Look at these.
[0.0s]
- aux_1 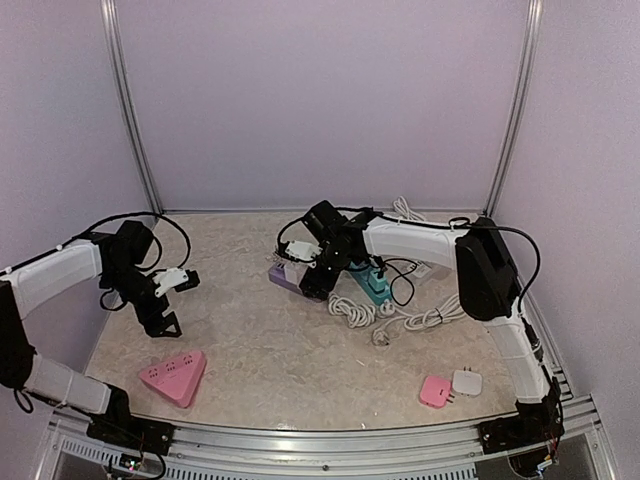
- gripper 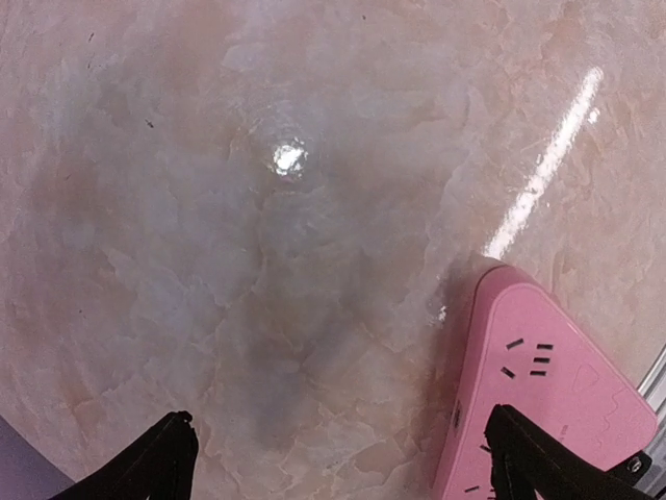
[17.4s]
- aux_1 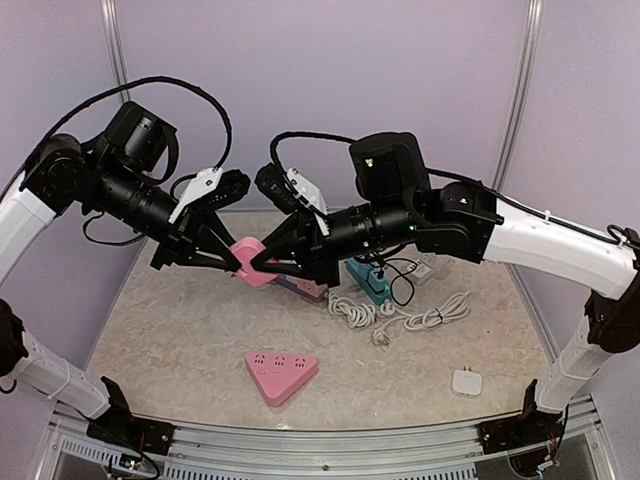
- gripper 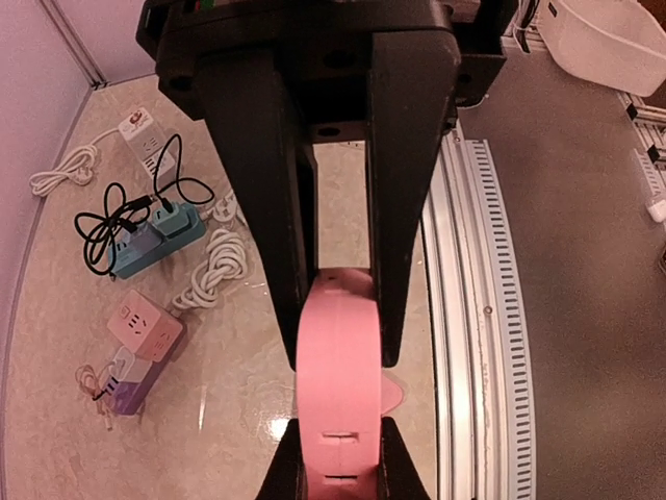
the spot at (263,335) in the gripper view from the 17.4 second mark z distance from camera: 17.9 in
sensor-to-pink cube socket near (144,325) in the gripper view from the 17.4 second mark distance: 14.8 in
